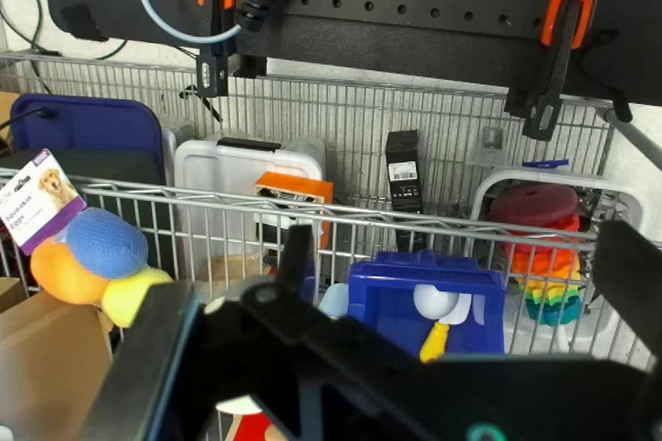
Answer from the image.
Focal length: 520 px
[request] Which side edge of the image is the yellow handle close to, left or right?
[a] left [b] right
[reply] [b]
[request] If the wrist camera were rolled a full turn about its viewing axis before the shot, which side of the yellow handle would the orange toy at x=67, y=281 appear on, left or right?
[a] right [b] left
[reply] [b]
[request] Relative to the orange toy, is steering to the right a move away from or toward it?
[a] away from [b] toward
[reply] [a]
